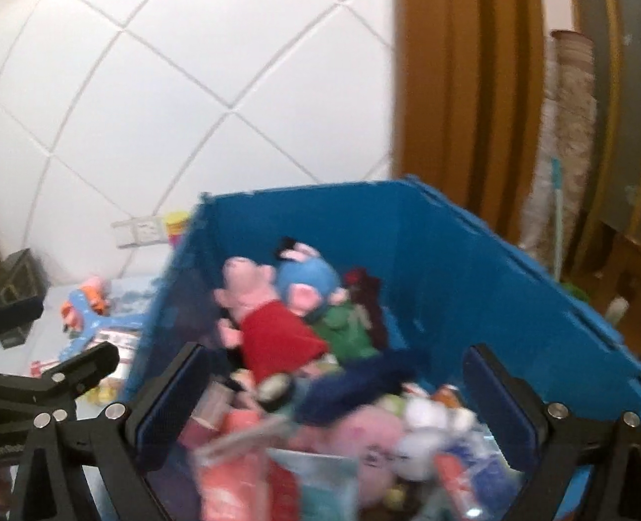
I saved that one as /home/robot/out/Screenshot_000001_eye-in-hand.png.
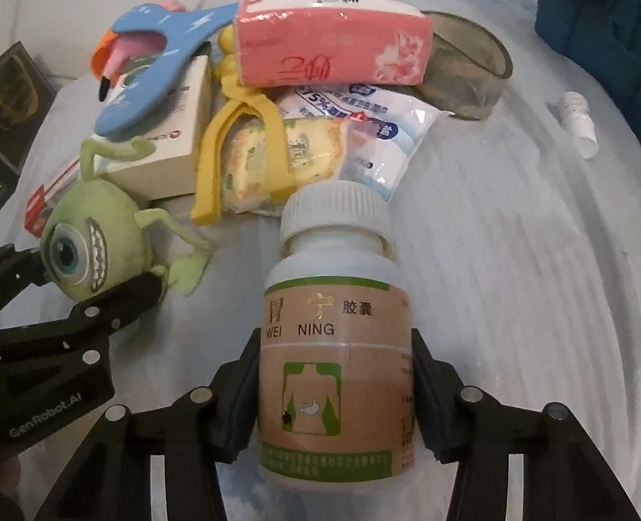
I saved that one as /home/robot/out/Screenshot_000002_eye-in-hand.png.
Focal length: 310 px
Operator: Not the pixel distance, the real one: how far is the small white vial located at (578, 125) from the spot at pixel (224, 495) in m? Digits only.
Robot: 0.300
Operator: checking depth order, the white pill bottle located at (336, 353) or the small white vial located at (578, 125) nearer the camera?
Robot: white pill bottle
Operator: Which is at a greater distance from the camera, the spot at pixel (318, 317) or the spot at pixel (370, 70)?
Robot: spot at pixel (370, 70)
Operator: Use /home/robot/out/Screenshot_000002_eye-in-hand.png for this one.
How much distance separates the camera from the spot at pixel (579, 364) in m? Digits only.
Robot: 0.103
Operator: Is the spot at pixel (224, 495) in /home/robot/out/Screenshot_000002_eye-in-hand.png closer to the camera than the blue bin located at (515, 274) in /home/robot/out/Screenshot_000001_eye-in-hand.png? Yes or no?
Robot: yes
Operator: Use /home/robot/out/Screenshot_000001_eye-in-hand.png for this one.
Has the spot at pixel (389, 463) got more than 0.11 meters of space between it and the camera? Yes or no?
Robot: yes
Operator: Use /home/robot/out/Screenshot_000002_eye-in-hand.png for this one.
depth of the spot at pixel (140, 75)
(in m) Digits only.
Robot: 0.149
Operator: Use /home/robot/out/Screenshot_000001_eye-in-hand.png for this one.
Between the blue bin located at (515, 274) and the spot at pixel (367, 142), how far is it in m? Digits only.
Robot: 0.623
